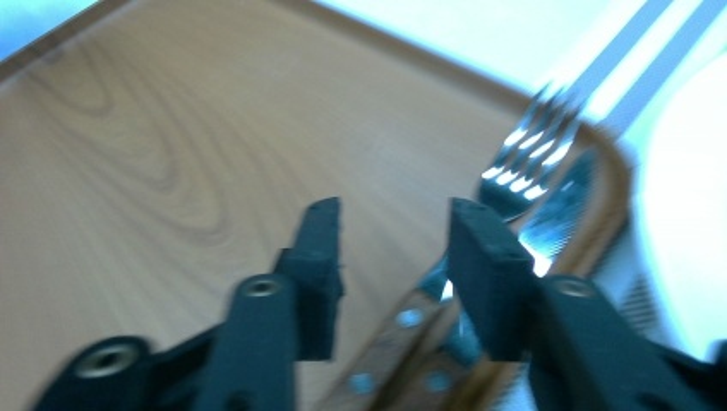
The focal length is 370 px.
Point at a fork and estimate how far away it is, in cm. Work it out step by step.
Position in the image: (518, 173)
Opposite edges: (507, 135), (556, 167)
Apparent size = sqrt((556 - 507)^2 + (167 - 135)^2) = 59 px
Real size ≈ 2.6 cm
Distance from the camera = focal length * real size / apparent size = 370 * 2.6 / 59 = 16.3 cm
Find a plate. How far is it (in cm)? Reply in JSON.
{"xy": [679, 206], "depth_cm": 11.3}
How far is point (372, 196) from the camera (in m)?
0.169
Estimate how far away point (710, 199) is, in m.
0.116
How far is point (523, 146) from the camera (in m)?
0.167
